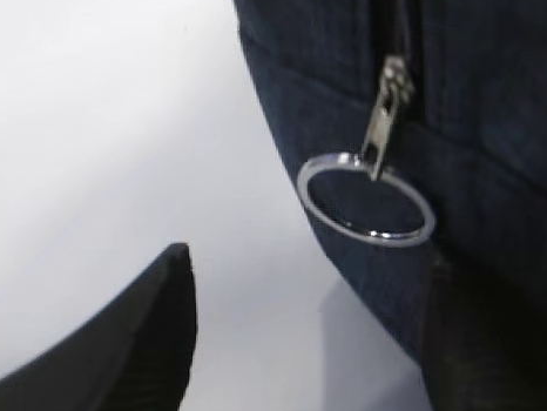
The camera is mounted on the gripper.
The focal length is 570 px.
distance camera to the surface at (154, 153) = 0.249 metres
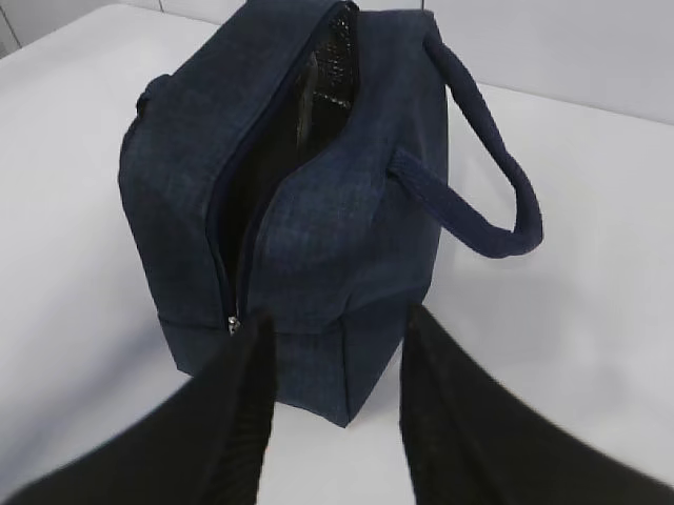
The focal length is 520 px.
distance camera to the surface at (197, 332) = 0.280 metres
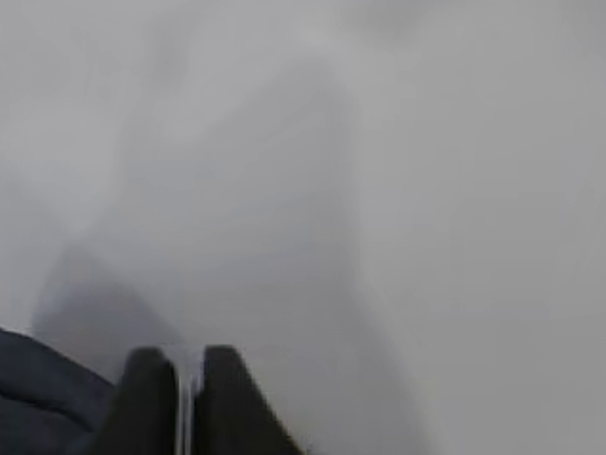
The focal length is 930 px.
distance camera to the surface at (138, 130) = 0.276 metres
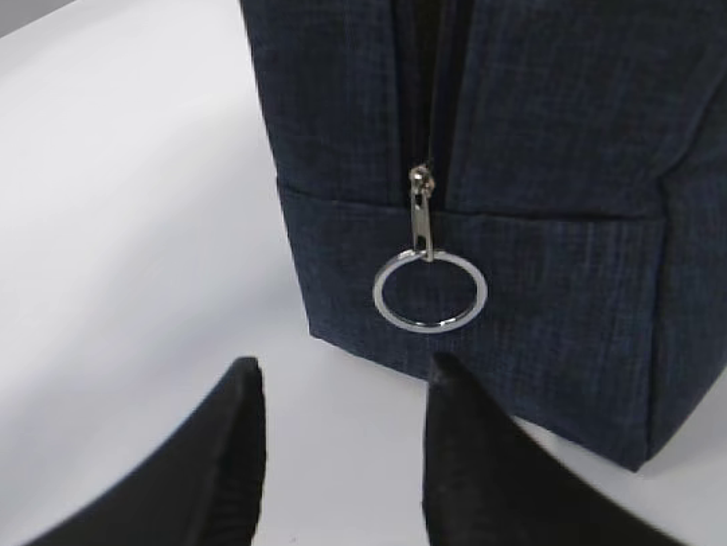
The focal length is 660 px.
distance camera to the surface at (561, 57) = 0.124 metres
